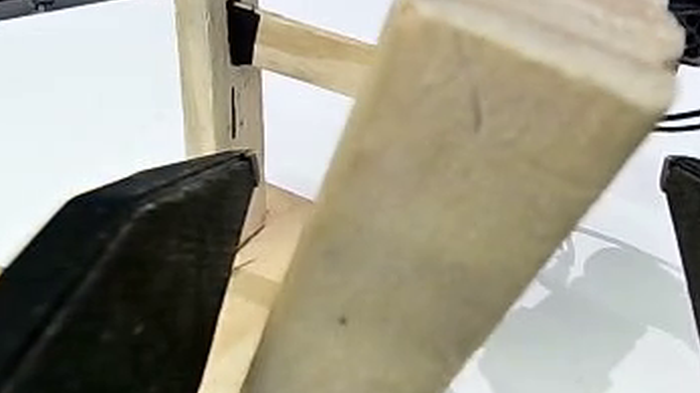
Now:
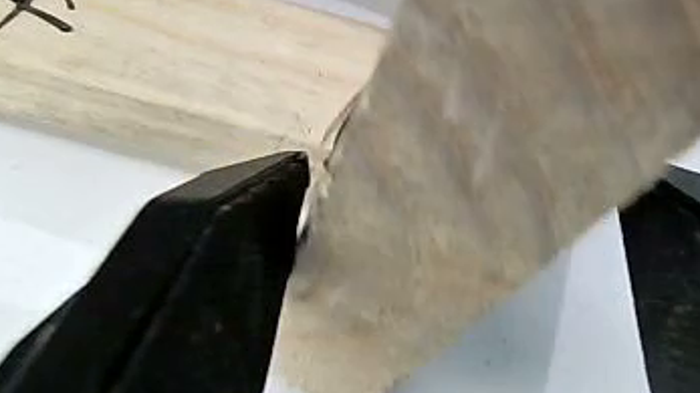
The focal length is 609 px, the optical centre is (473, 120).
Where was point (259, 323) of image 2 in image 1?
on the gripper
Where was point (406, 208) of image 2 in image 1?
moved
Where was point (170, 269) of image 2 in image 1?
on the gripper
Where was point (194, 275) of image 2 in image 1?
on the gripper
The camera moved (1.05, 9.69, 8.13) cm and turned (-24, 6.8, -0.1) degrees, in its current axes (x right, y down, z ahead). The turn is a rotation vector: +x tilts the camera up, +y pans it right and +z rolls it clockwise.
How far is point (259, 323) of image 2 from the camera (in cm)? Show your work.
In image 1: it moves with the camera, so can't triangulate
Depth ≈ 7.8 cm
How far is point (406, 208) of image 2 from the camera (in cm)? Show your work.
In image 1: it moved, so can't triangulate
Depth ≈ 7.4 cm
